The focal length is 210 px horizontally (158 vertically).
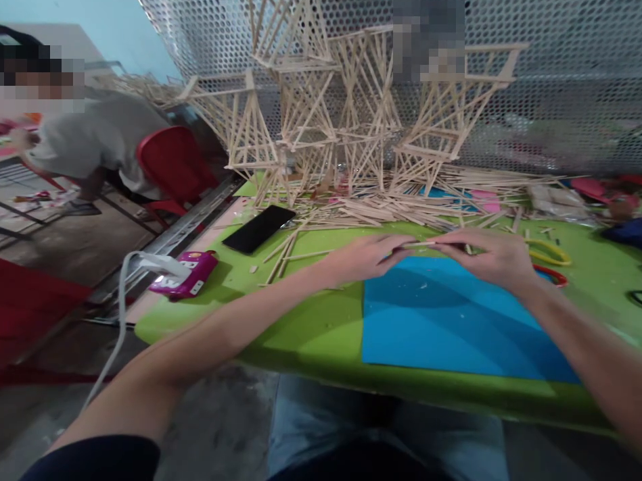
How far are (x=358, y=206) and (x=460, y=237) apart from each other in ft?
0.87

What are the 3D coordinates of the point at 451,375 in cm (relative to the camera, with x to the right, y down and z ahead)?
(15.6, 21.6, 24.5)

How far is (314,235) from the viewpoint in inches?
17.51

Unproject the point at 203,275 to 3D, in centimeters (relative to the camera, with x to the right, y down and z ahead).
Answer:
(-19.8, 7.8, 37.6)

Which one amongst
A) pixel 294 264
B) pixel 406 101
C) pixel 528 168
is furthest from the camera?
pixel 528 168

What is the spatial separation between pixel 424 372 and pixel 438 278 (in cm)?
17.1

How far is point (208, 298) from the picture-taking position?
1.170ft

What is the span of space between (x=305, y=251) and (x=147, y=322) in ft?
0.90

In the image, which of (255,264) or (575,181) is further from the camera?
(575,181)

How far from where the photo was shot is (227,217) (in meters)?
0.52

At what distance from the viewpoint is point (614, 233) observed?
36.7 cm

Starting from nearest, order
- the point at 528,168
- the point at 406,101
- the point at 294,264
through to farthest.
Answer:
the point at 294,264
the point at 406,101
the point at 528,168

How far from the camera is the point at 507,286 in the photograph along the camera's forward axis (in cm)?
23.2

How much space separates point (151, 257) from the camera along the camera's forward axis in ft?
1.03

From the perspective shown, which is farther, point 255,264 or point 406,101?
point 406,101

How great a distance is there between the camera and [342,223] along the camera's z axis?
0.46m

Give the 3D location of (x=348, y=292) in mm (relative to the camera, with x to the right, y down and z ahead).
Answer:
(45, 109, 337)

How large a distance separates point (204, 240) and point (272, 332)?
29.7 cm

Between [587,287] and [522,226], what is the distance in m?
0.17

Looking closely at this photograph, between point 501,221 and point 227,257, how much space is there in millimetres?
569

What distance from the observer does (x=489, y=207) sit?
45.4cm

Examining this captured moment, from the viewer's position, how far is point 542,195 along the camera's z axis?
0.46 metres
